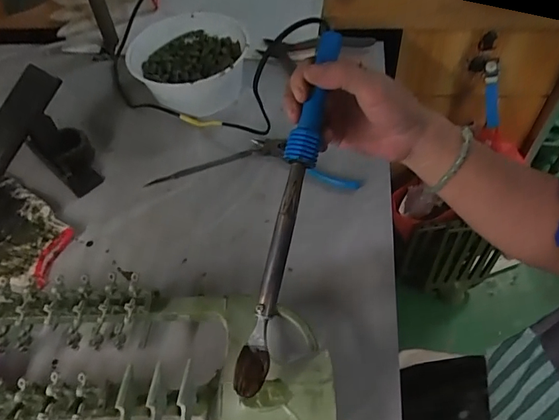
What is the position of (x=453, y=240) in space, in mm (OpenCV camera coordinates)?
(399, 70, 984)

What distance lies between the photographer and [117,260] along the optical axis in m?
0.497

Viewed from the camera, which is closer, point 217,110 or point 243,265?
point 243,265

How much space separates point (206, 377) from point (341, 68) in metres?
0.301

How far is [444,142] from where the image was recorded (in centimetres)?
38.7

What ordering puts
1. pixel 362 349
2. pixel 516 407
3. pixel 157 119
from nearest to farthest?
1. pixel 516 407
2. pixel 362 349
3. pixel 157 119

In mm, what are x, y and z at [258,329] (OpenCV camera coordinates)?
(-15, 89, 325)

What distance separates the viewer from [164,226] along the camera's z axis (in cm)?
51.6

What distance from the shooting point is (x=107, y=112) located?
2.557ft

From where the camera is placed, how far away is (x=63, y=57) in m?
0.798

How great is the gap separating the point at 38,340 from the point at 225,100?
14.55 inches

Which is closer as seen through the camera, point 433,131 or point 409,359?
point 433,131

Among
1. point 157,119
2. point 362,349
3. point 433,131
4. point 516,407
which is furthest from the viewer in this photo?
point 157,119

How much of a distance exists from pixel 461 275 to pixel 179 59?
2.834 feet

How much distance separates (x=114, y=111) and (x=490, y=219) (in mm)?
626

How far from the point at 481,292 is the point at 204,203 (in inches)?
38.84

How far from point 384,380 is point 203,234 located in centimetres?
25.2

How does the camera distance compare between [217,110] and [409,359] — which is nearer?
[409,359]

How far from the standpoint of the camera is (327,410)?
1.033ft

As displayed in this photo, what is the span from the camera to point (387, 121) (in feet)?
1.174

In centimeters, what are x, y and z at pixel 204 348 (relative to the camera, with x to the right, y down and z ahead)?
(-7.2, 13.2, 41.7)

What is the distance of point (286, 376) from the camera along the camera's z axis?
0.330 metres

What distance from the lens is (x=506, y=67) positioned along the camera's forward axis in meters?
0.737
